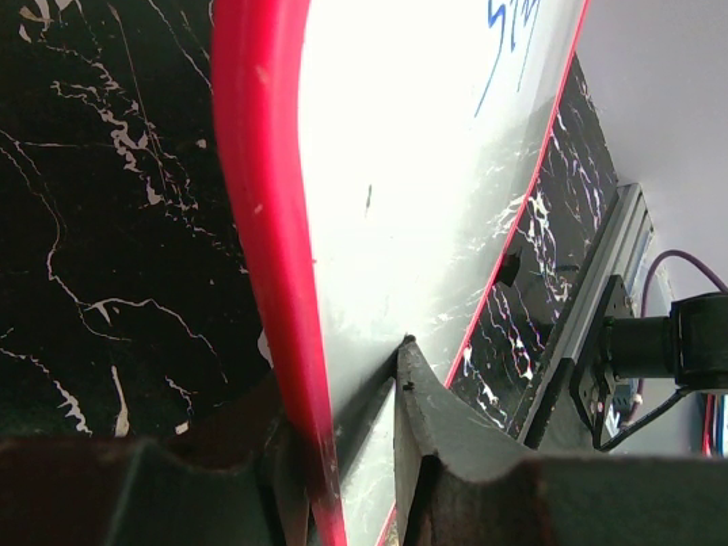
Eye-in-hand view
The distance between the lens and pixel (358, 386) is 10.8 centimetres.
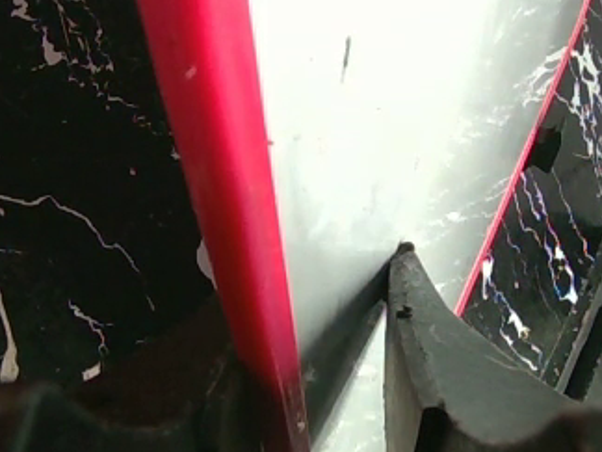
The distance between the lens and pixel (47, 134) is 21.7 centimetres.
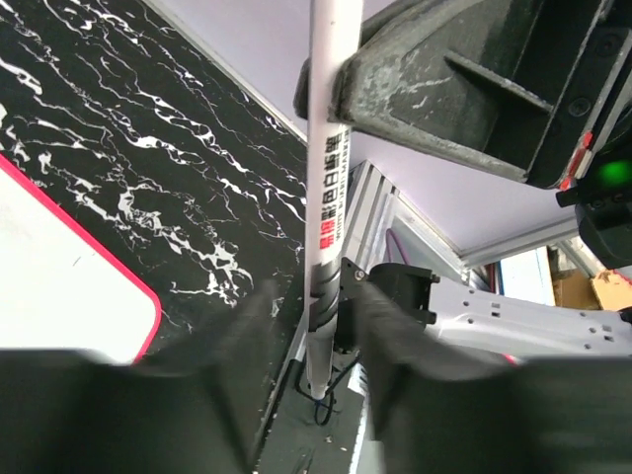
The distance between the lens and pixel (507, 120) is 12.8 centimetres.
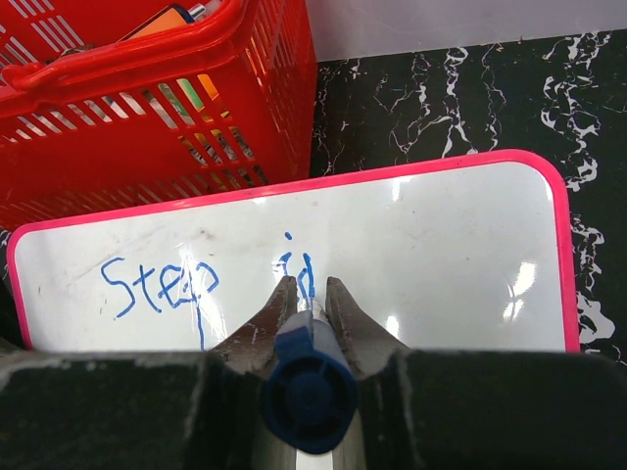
The distance between the lens and pixel (412, 32) is 49.7 centimetres.
